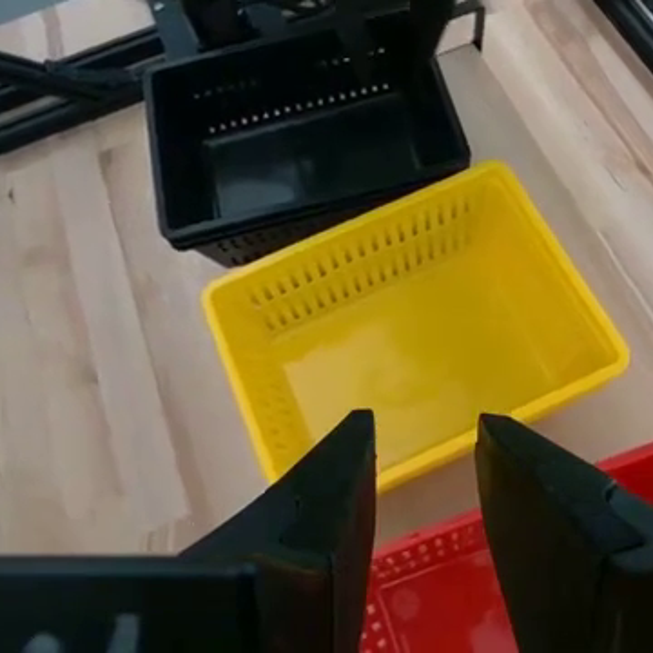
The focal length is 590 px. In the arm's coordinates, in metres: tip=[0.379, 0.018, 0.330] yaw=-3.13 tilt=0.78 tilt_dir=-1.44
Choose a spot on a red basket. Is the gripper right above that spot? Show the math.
Red basket: at (436, 610)
Where the gripper would land: (442, 515)
Offset right in the image ~ -0.005 m
Offset up in the image ~ -0.035 m
Image right, in the arm's axes = (cos(yaw), sin(yaw)) = (cos(-3.13), sin(-3.13)) = (-1.000, -0.012)
Image up, in the arm's axes = (-sin(yaw), cos(yaw)) = (0.012, -1.000)
Move = offset right * image right + offset up * image up = -0.005 * (-1.000, -0.012) + (-0.035) * (0.012, -1.000) = (0.005, 0.035) m
New position = tip + move = (0.379, 0.018) + (0.005, 0.035) = (0.384, 0.053) m
Distance to move = sqrt(0.005**2 + 0.035**2) = 0.035 m
Lined up (within 0.02 m)? 0.035 >= 0.02, so no
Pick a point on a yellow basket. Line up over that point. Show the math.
Yellow basket: at (423, 316)
Where the gripper would land: (442, 515)
Offset right in the image ~ -0.007 m
Offset up in the image ~ 0.105 m
Image right, in the arm's axes = (cos(yaw), sin(yaw)) = (cos(-3.13), sin(-3.13)) = (-1.000, -0.012)
Image up, in the arm's axes = (-sin(yaw), cos(yaw)) = (0.012, -1.000)
Move = offset right * image right + offset up * image up = -0.007 * (-1.000, -0.012) + 0.105 * (0.012, -1.000) = (0.008, -0.105) m
New position = tip + move = (0.379, 0.018) + (0.008, -0.105) = (0.387, -0.087) m
Distance to move = sqrt(0.008**2 + (-0.105)**2) = 0.105 m
Lined up to begin with (within 0.02 m)? 0.105 >= 0.02, so no
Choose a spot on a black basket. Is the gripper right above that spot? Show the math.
Black basket: at (291, 146)
Where the gripper would land: (442, 515)
Offset right in the image ~ -0.085 m
Offset up in the image ~ 0.229 m
Image right, in the arm's axes = (cos(yaw), sin(yaw)) = (cos(-3.13), sin(-3.13)) = (-1.000, -0.012)
Image up, in the arm's axes = (-sin(yaw), cos(yaw)) = (0.012, -1.000)
Move = offset right * image right + offset up * image up = -0.085 * (-1.000, -0.012) + 0.229 * (0.012, -1.000) = (0.088, -0.228) m
New position = tip + move = (0.379, 0.018) + (0.088, -0.228) = (0.467, -0.210) m
Distance to move = sqrt(0.088**2 + (-0.228)**2) = 0.244 m
Lined up (within 0.02 m)? 0.244 >= 0.02, so no
